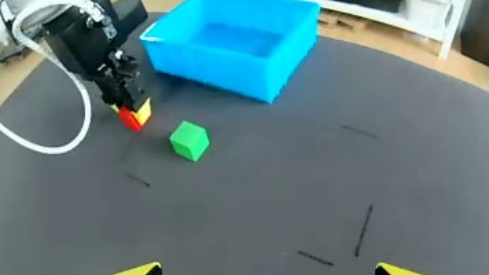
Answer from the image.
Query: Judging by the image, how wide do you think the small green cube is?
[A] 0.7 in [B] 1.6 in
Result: B
